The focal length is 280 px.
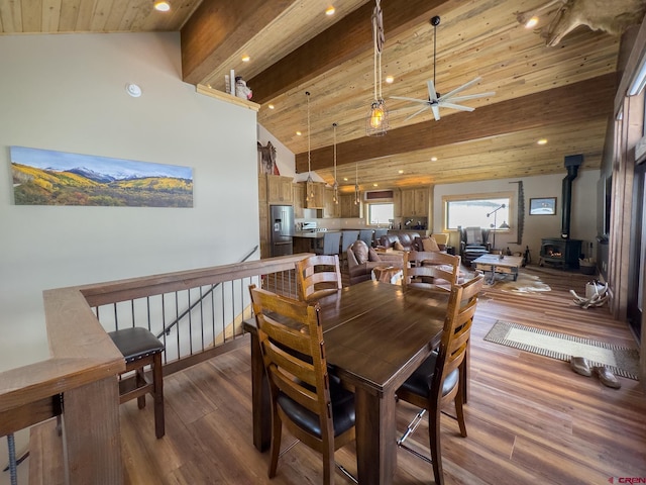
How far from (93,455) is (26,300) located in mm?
2615

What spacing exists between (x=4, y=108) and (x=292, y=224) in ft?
18.9

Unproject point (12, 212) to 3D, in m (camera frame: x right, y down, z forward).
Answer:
(-2.63, -0.25, 2.37)

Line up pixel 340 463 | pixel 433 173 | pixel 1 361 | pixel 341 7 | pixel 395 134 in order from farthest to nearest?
pixel 433 173 > pixel 395 134 > pixel 341 7 > pixel 1 361 > pixel 340 463

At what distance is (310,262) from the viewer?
216 centimetres

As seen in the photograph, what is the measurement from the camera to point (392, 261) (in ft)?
16.8

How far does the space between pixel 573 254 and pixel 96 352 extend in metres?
8.95

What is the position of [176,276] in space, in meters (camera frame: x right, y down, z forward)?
(-1.08, 0.25, 2.06)

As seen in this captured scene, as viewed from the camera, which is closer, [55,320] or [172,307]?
[55,320]

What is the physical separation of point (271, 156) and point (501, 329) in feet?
21.0

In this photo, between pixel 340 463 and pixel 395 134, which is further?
pixel 395 134

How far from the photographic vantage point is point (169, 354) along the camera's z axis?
3559 millimetres

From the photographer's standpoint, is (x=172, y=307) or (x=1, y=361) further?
(x=172, y=307)

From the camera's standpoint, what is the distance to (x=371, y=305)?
1.87 meters

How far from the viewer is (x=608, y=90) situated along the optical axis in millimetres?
4387

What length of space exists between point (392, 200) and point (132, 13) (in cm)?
866

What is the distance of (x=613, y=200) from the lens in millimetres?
3791

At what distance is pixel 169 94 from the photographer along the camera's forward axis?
3197 mm

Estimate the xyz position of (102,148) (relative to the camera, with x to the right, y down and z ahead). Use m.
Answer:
(-2.20, -0.94, 2.79)

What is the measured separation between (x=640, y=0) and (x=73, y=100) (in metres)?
5.18

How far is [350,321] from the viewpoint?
160 centimetres

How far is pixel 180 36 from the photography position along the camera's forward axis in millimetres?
3232

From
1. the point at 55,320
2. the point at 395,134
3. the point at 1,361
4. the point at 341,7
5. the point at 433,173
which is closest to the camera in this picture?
the point at 55,320
